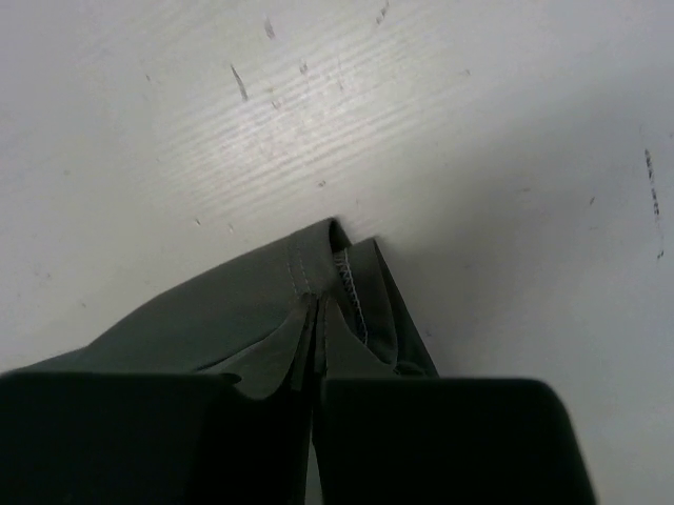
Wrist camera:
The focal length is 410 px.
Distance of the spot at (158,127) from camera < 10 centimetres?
No.
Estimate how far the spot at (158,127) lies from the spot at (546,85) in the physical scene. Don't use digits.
Sixteen centimetres.
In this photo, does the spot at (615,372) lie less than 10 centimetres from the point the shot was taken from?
No.
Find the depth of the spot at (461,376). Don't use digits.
Twenty centimetres.
